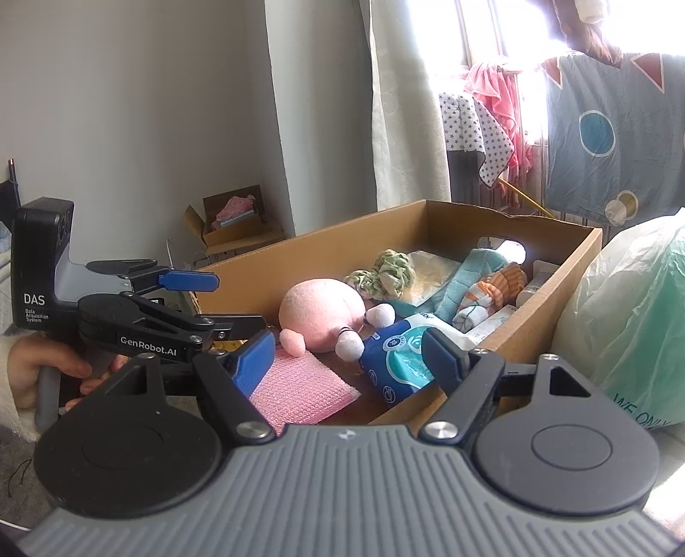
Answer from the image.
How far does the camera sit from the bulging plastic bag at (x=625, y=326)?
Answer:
Roughly 14.7 centimeters
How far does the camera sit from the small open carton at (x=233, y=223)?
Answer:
Roughly 104.5 centimeters
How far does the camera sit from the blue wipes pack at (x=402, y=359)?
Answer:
Roughly 25.9 centimeters
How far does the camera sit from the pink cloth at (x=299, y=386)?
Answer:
Roughly 29.3 centimeters
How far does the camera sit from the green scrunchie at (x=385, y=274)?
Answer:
Roughly 41.4 centimeters
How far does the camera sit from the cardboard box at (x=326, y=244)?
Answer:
Roughly 41.4 centimeters
